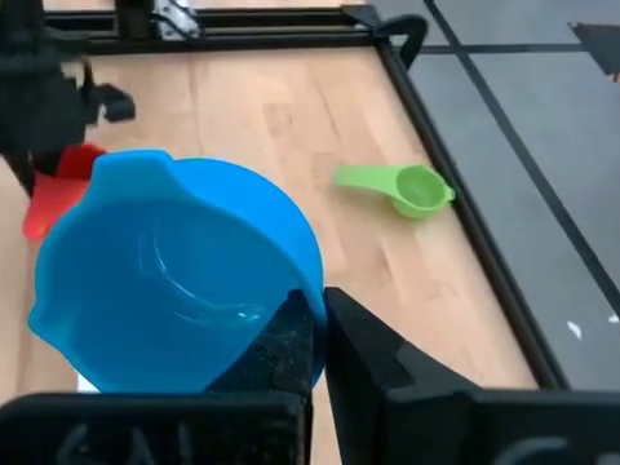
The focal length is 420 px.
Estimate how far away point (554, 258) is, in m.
1.65
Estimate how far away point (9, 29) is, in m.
0.29
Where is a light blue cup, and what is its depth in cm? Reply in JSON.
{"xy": [180, 252], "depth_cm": 13.2}
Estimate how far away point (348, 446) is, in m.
0.08
